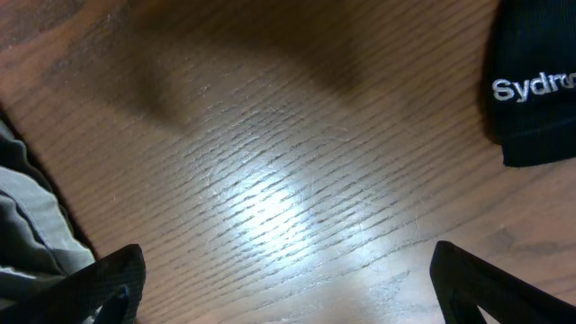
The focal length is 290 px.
Moving straight along its axis, the tool tip reaches the level of the black garment located at x=531, y=67 after 5 centimetres.
In the wrist camera image, pointing straight at the black garment located at x=531, y=67 requires the gripper to move up.
Relative to my fingers, the black garment located at x=531, y=67 is on my right.
